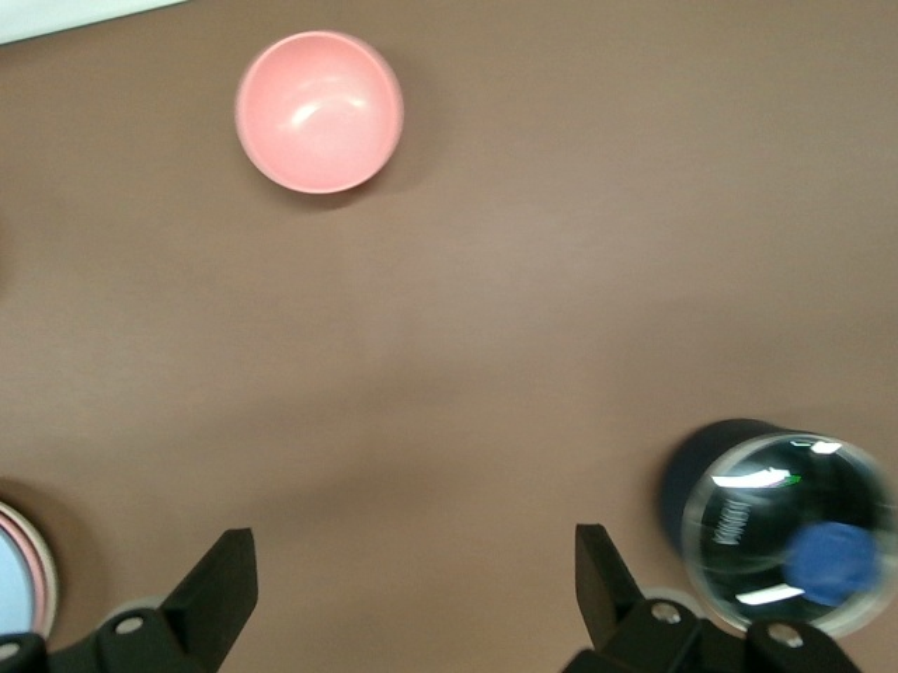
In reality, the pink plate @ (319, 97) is 14.2 cm wide.
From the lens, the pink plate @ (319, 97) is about 49.6 cm away.
